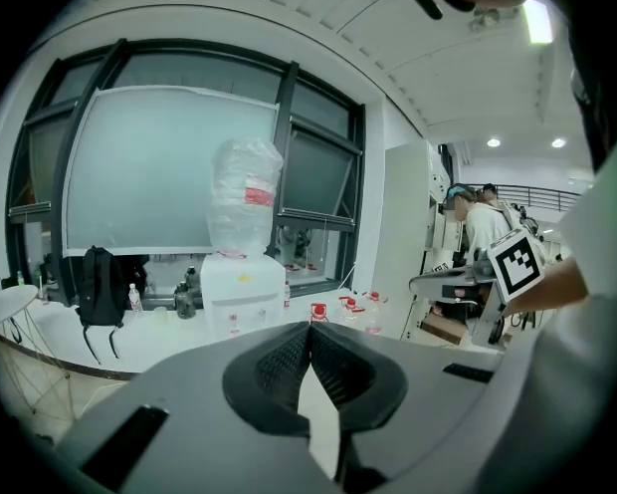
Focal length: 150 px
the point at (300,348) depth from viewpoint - 0.3 ft.
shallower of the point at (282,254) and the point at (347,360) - The point at (347,360).
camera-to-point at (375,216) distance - 4.5 ft.
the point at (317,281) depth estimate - 5.5 ft.
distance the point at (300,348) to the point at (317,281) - 5.3 ft.
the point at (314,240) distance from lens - 5.4 ft.
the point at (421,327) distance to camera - 4.7 ft.
